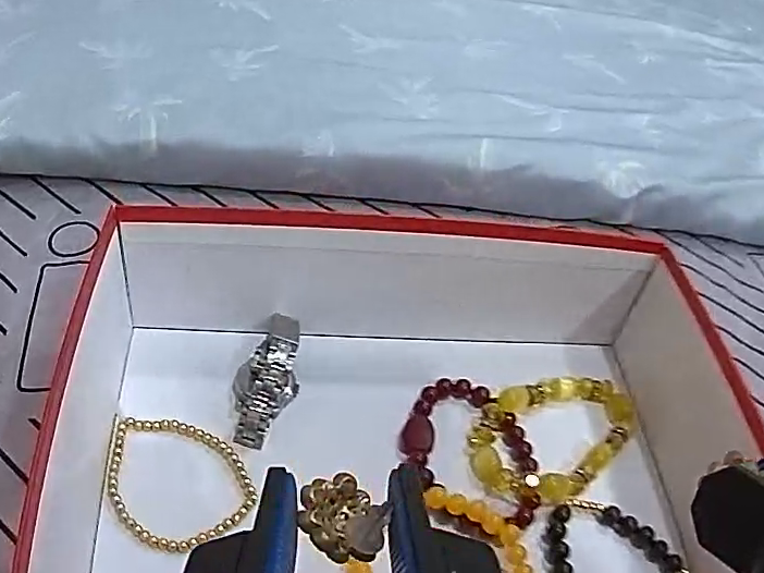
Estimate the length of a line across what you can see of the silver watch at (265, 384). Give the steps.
Physical size ~ 5.2 cm
Endpoints: (232, 440), (299, 329)
Size in the image = sqrt((299 - 232)**2 + (440 - 329)**2) = 130 px
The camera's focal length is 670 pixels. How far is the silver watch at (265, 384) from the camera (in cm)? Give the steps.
Depth = focal length * physical size / size in the image = 670 * 5.2 / 130 = 26.8 cm
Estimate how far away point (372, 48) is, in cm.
41.7
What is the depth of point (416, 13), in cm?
47.4
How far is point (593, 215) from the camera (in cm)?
35.6
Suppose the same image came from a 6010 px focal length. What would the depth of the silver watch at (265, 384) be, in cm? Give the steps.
Depth = focal length * physical size / size in the image = 6010 * 5.2 / 130 = 240.4 cm
